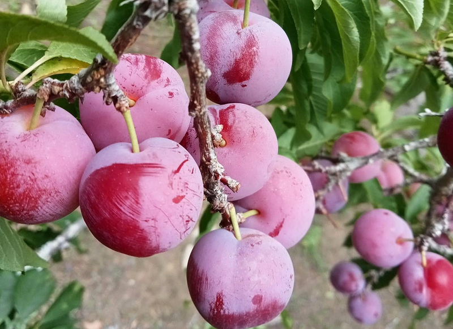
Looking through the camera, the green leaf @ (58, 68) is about 222 mm away.
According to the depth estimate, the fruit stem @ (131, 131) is 194 mm from the camera.
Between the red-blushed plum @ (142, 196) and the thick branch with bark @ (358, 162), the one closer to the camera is the red-blushed plum.
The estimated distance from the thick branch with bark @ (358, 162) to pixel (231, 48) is 189 mm.
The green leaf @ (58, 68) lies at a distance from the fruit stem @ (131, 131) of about 56 mm.
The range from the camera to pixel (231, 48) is 240 mm.
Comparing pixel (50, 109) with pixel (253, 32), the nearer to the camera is pixel (50, 109).
